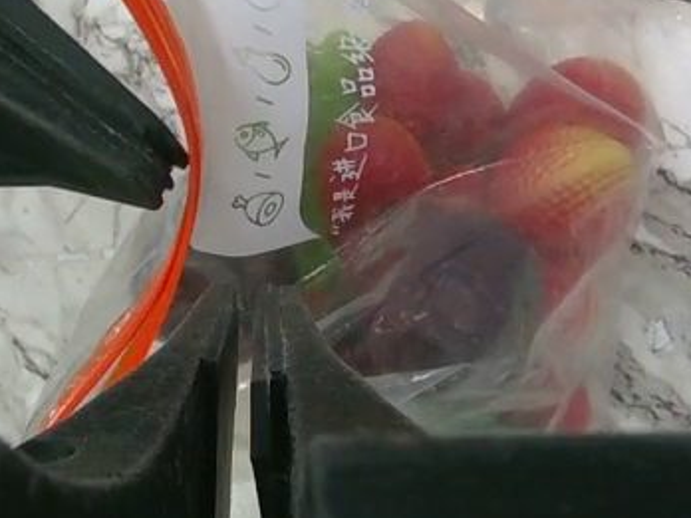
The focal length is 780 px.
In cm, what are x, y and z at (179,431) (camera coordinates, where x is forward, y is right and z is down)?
(8.0, -1.7, 1.8)

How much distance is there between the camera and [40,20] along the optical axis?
0.133 m

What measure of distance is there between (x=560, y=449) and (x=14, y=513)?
0.026 metres

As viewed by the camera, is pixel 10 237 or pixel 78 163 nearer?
pixel 78 163

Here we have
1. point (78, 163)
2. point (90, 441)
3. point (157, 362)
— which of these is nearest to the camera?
point (90, 441)

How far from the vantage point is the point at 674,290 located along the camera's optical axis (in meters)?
0.280

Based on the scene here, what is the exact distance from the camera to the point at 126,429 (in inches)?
3.14

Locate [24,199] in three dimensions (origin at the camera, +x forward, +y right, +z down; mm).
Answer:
(379, -161, -30)

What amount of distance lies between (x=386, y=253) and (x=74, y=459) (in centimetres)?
13.4

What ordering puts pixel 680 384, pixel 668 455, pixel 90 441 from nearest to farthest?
pixel 668 455, pixel 90 441, pixel 680 384

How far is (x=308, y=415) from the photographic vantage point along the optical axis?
0.084 meters

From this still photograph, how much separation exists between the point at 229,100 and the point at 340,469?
0.159 m

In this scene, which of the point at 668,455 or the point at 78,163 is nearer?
the point at 668,455

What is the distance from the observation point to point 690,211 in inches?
11.13

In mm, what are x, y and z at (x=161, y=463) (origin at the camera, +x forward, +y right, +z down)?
(69, -16, 18)

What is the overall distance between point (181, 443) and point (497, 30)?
10.74 inches

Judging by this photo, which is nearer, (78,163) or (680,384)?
(78,163)

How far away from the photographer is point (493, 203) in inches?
8.03

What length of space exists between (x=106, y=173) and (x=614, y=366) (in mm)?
205

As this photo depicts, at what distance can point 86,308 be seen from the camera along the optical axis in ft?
1.120

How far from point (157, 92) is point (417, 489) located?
35.4 centimetres

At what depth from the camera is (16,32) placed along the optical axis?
0.130m

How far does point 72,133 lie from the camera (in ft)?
0.436
